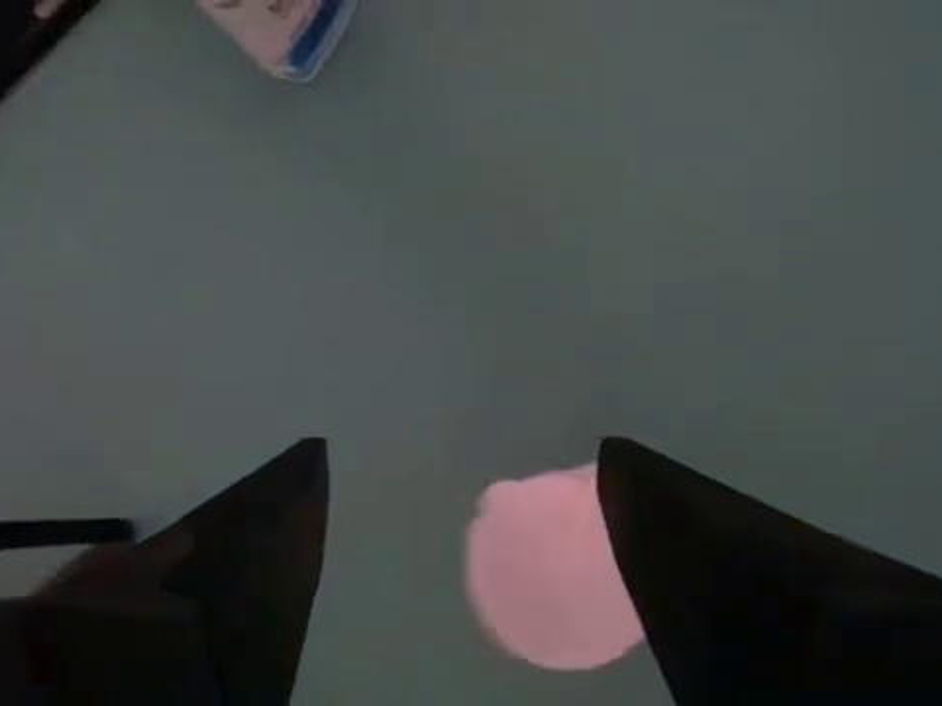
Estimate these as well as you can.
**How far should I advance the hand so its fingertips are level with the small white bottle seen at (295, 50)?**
~20.3 cm

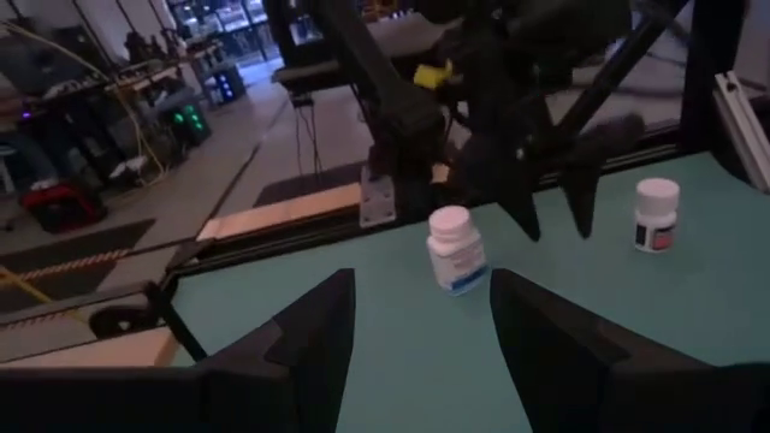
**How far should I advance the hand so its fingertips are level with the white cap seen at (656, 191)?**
~24.4 cm

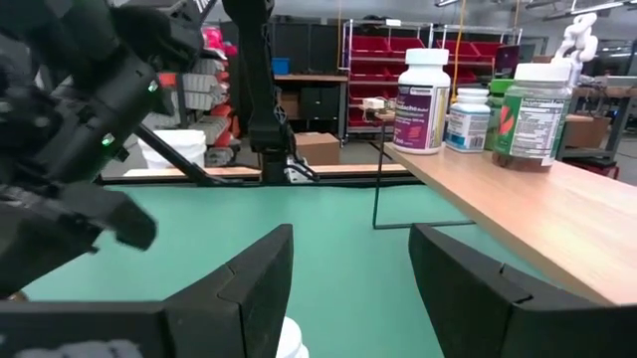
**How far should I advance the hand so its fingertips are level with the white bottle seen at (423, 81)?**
~31.2 cm

